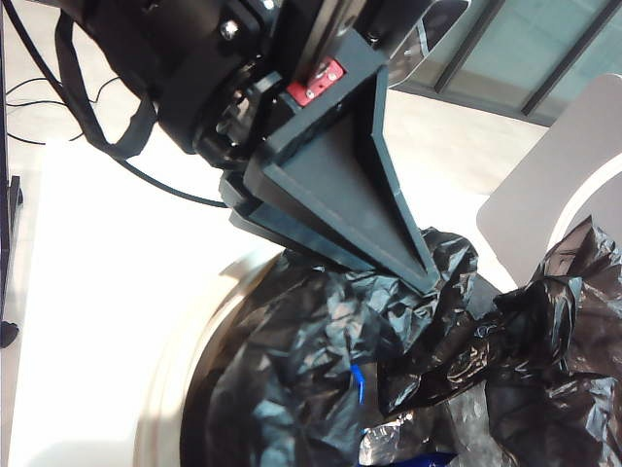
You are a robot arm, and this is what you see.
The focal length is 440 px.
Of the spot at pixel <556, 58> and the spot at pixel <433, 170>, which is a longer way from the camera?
spot at pixel <556, 58>
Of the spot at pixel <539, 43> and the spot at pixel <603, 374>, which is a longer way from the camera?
spot at pixel <539, 43>
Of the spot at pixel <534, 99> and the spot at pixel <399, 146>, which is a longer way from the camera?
spot at pixel <534, 99>
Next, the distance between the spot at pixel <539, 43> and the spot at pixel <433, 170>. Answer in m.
1.67
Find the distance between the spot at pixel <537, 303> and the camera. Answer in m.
0.19
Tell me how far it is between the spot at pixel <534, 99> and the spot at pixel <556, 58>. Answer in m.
0.36
